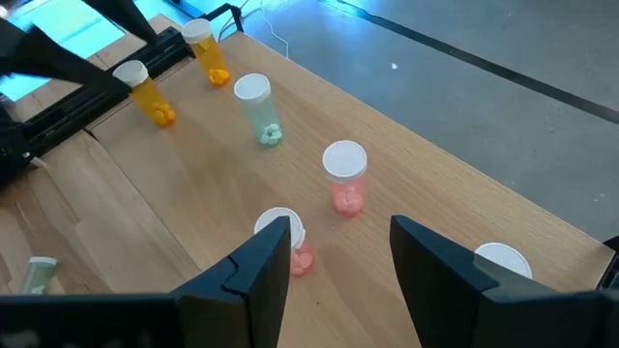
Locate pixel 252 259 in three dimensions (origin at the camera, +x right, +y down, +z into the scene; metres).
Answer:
(-0.014, 0.019, 0.071)

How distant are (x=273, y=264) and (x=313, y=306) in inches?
5.76

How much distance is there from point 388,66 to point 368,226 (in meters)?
1.654

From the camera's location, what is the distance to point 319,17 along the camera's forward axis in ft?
6.638

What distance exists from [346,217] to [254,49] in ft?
0.737

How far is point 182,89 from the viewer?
327 millimetres

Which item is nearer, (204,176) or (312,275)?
(312,275)

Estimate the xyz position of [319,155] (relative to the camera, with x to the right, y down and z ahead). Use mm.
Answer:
(3, -16, 265)

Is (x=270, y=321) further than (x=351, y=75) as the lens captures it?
No

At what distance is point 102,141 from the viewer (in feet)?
0.995

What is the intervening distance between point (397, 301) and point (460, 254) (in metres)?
0.141

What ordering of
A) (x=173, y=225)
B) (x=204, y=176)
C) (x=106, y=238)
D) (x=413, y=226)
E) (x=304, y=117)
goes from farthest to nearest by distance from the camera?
(x=106, y=238) → (x=304, y=117) → (x=204, y=176) → (x=173, y=225) → (x=413, y=226)

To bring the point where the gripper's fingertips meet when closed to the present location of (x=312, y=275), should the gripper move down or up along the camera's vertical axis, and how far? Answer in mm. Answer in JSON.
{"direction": "down", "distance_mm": 51}

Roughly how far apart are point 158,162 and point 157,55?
41.3 cm

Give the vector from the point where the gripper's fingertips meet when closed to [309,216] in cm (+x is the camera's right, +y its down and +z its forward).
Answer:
(-1.5, 1.3, 12.8)

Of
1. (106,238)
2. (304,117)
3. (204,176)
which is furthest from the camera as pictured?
(106,238)

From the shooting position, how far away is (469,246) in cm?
21.2

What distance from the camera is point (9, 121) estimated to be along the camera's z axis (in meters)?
0.512

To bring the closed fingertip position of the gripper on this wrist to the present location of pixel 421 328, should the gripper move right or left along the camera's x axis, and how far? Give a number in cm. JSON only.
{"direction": "right", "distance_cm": 1.8}

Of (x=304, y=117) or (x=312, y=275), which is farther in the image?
(x=304, y=117)

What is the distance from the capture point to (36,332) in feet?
0.114

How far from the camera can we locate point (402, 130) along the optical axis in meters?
0.267

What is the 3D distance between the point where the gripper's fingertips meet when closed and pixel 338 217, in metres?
0.126

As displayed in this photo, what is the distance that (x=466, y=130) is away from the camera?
1.432 m

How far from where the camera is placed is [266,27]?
2043 millimetres

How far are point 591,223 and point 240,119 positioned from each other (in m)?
1.410

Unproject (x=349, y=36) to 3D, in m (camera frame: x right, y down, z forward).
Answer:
(0.203, -0.836, 1.887)
